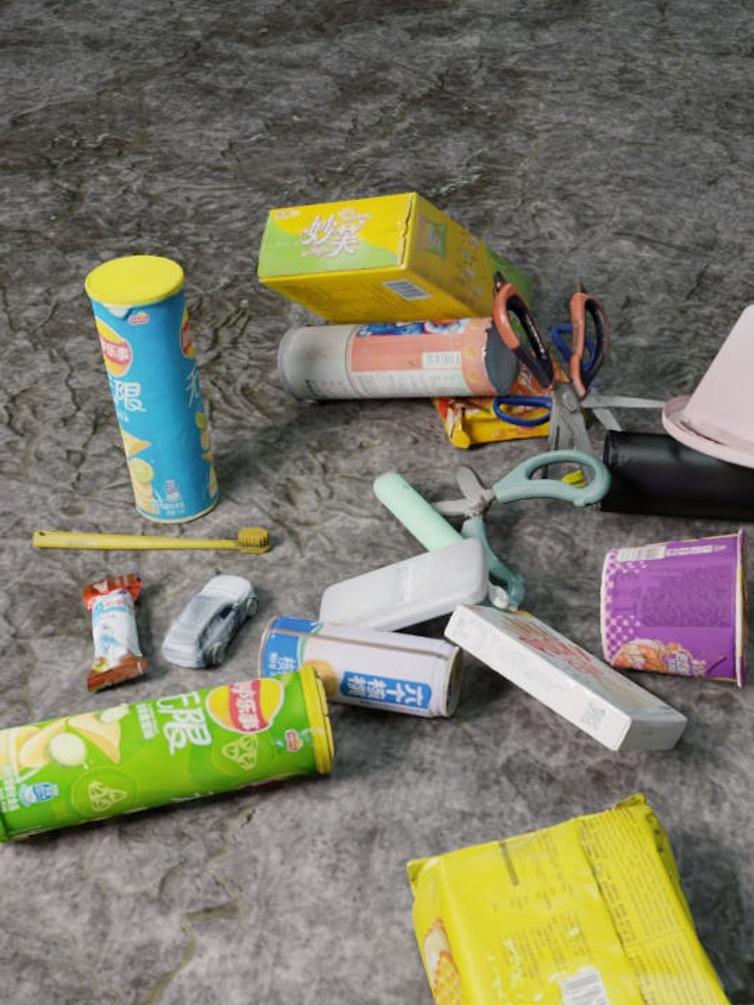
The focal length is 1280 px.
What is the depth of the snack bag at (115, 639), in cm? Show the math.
Edge pixels: (110, 578), (117, 684)
True size parallel to the image plane ≈ 7.8 cm
Size in pixels = sqrt((117 - 110)^2 + (684 - 578)^2) = 106 px
Distance from the camera = focal length * true size / size in pixels = 1280 * 7.8 / 106 = 94.2 cm
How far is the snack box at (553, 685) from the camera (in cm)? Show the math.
Edge pixels: (458, 607), (671, 749)
True size parallel to the image plane ≈ 17.4 cm
Size in pixels = sqrt((671 - 458)^2 + (749 - 607)^2) = 256 px
Distance from the camera = focal length * true size / size in pixels = 1280 * 17.4 / 256 = 87.0 cm
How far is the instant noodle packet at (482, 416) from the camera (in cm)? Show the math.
Edge pixels: (442, 425), (568, 380)
True size parallel to the image plane ≈ 12.2 cm
Size in pixels = sqrt((568 - 442)^2 + (425 - 380)^2) = 134 px
Distance from the camera = focal length * true size / size in pixels = 1280 * 12.2 / 134 = 116.5 cm
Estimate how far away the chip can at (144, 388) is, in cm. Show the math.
Edge pixels: (130, 256), (176, 523)
True size parallel to the image plane ≈ 21.4 cm
Size in pixels = sqrt((176 - 130)^2 + (523 - 256)^2) = 271 px
Distance from the camera = focal length * true size / size in pixels = 1280 * 21.4 / 271 = 101.1 cm
